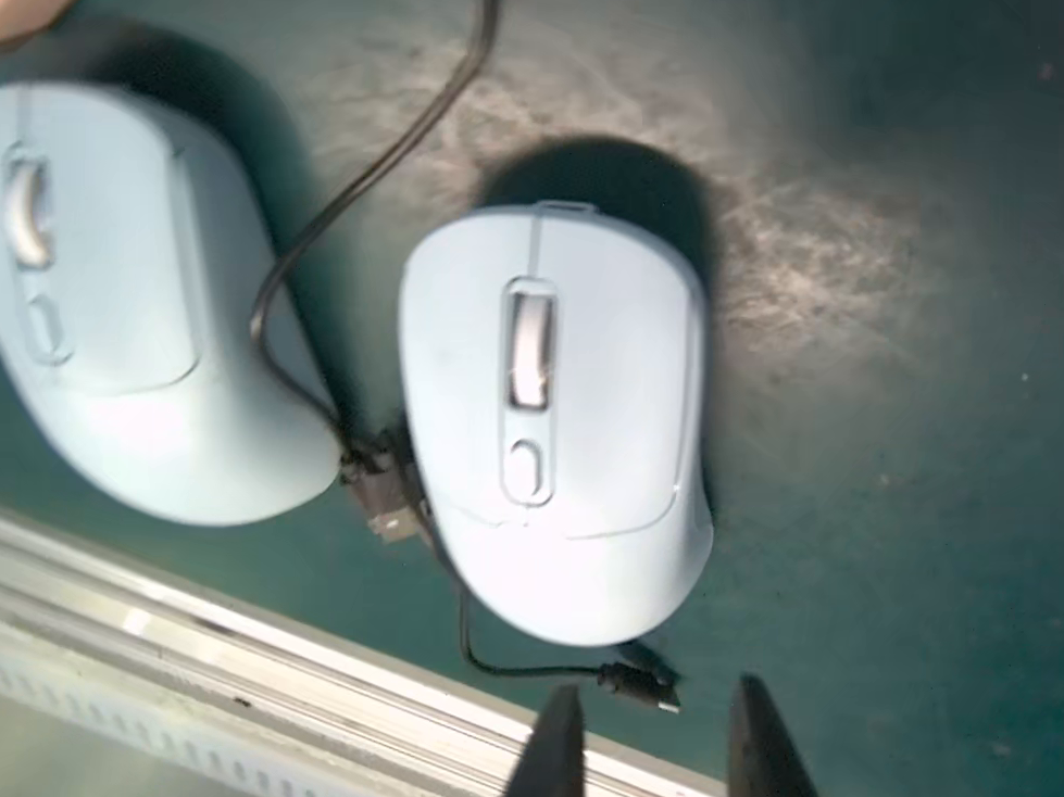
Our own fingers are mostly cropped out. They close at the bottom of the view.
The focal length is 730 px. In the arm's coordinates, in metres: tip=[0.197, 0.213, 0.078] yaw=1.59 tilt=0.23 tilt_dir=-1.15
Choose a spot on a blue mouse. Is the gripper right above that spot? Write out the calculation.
Blue mouse: pixel (560, 429)
Where the gripper would land: (738, 393)
Gap right in the image ≈ -0.029 m
Gap up in the image ≈ 0.012 m, after correcting for the viewing angle (in raw pixels, the point is below the landing spot)
Image right, in the arm's axes = (cos(yaw), sin(yaw)) = (cos(1.59), sin(1.59)) = (-0.019, 1.000)
Image up, in the arm's axes = (-sin(yaw), cos(yaw)) = (-1.000, -0.019)
Move = gap right × image right + gap up × image up = -0.029 × (-0.019, 1.000) + 0.012 × (-1.000, -0.019) = (-0.011, -0.029) m
New position = tip + move = (0.197, 0.213) + (-0.011, -0.029) = (0.186, 0.184) m
Distance to move = √((-0.011)² + (-0.029)²) = 0.031 m
Lined up (within 0.02 m)? 0.031 ≥ 0.02, so no
